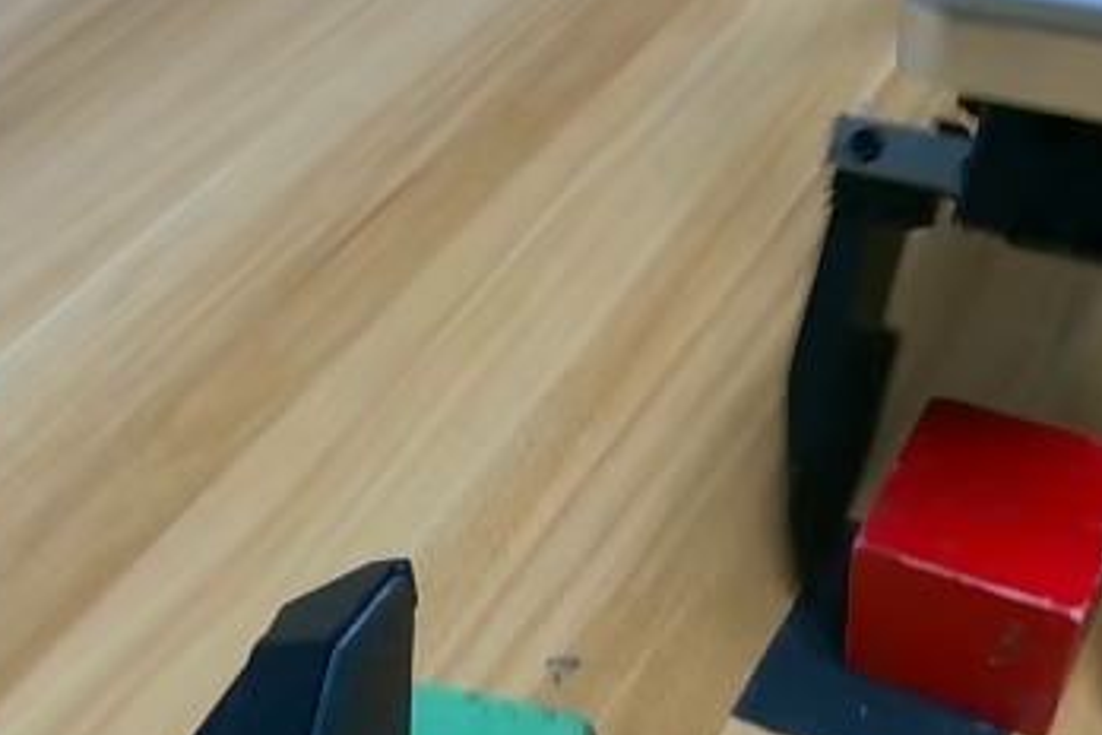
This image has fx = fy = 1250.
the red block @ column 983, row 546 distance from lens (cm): 21.9
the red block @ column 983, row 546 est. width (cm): 4.1
